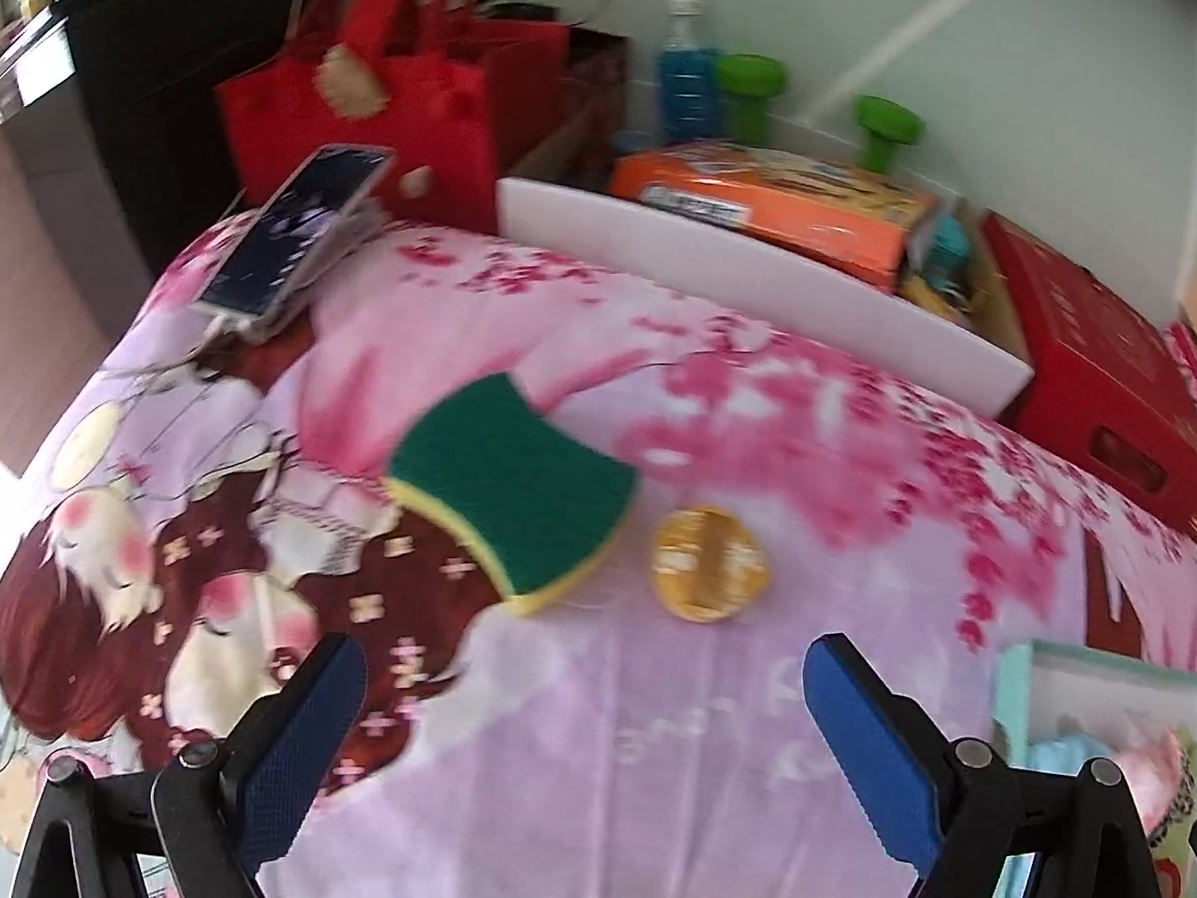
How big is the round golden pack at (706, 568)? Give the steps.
Real span ≈ 5.2 cm
Edge pixels: (673, 512), (733, 614)
Span in pixels = √((733 - 673)² + (614 - 512)²) = 118 px
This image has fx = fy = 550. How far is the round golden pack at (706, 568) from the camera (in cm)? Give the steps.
Depth = focal length × real span / span in pixels = 550 × 5.2 / 118 = 24.2 cm
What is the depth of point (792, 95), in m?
0.453
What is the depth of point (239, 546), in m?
0.224
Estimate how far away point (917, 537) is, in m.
0.257
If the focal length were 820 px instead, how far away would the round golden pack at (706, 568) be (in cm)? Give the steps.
Depth = focal length × real span / span in pixels = 820 × 5.2 / 118 = 36.1 cm
